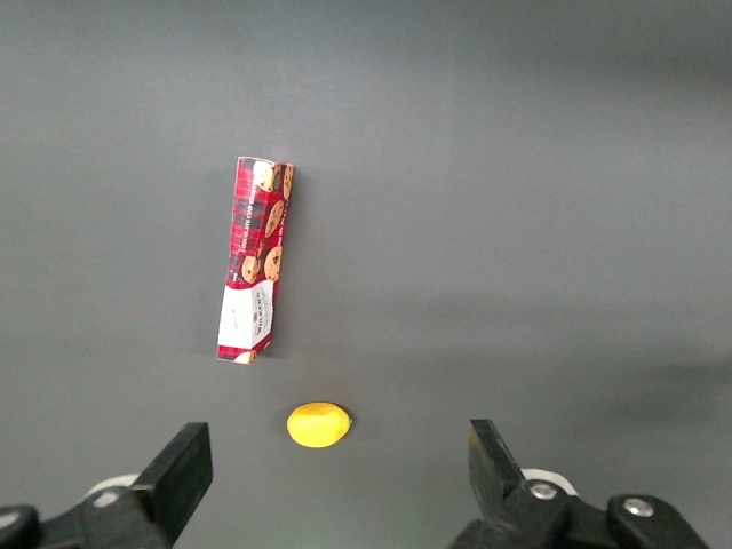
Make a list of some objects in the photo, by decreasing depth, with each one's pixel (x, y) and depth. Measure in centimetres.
- yellow lemon: [320, 424]; 57.1 cm
- red cookie box: [262, 188]; 46.8 cm

